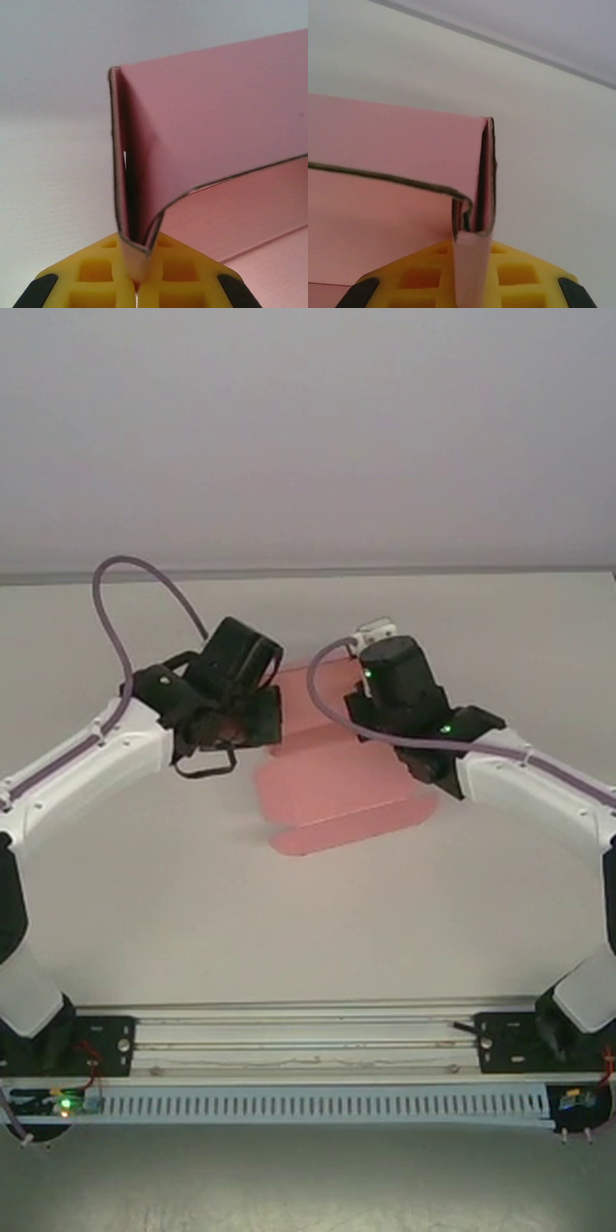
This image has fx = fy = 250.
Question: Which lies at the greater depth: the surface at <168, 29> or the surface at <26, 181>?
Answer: the surface at <168, 29>

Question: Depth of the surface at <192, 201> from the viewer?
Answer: approx. 138 mm

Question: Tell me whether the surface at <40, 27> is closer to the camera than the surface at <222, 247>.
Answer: no

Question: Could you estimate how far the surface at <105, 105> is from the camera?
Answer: approx. 249 mm

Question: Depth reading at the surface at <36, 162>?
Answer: approx. 225 mm

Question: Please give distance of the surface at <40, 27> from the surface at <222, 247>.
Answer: approx. 245 mm

